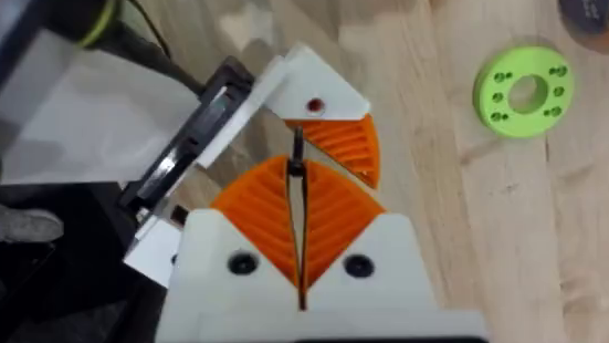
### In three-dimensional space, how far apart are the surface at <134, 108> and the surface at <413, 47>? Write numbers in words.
Twenty-nine centimetres

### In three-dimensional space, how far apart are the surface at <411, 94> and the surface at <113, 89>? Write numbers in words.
Thirty centimetres

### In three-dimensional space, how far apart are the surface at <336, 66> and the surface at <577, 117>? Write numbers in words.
Twenty-five centimetres

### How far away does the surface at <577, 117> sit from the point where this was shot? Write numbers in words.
Forty-one centimetres

